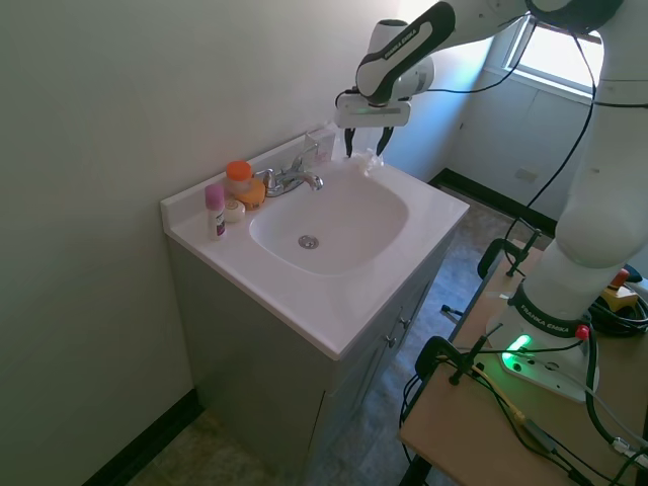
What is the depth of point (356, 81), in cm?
84.6
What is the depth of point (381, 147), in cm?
111.0
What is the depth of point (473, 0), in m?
0.643
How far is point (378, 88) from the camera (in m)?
0.810
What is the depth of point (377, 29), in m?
0.873
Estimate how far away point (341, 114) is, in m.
0.995
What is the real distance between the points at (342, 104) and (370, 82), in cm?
17.1
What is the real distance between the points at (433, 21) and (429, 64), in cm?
17.6
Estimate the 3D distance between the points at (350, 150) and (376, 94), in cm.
27.6
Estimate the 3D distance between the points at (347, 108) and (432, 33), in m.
0.328
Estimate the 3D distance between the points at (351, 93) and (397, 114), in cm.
14.1
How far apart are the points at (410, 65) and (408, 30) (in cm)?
5.8
